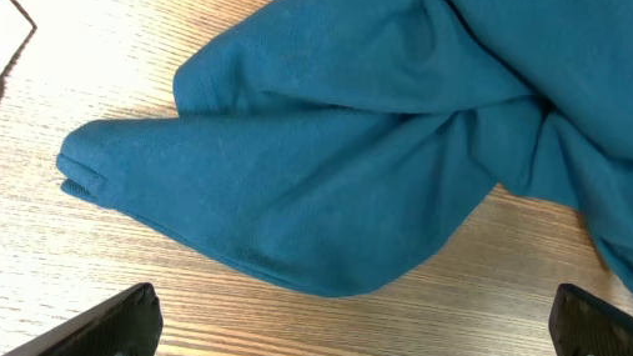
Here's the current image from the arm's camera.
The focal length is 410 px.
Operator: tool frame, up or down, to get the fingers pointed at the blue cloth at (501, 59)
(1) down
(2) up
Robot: 2
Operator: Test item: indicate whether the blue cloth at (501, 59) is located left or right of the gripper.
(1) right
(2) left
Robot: 1
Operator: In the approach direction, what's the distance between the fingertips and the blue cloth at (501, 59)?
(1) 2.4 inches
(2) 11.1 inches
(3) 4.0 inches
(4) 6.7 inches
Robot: 4
